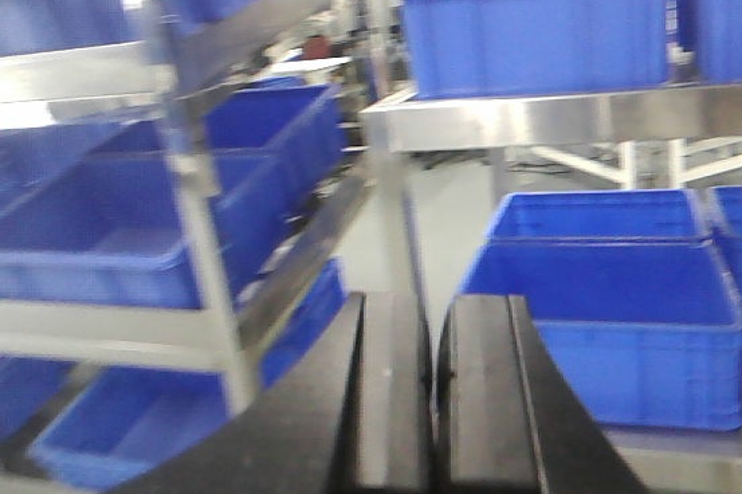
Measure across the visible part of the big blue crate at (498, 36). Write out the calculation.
Real span ≈ 31.3 cm
Edges: (410, 47), (664, 17)
Apparent span = sqrt((664 - 410)^2 + (47 - 17)^2) = 256 px
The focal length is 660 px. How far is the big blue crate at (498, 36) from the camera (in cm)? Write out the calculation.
Distance from the camera = focal length * real span / apparent span = 660 * 31.3 / 256 = 80.7 cm
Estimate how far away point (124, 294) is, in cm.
106.8
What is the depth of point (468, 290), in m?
1.122
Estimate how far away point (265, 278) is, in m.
1.127
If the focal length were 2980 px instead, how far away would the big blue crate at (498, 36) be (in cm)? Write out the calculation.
Distance from the camera = focal length * real span / apparent span = 2980 * 31.3 / 256 = 364.4 cm
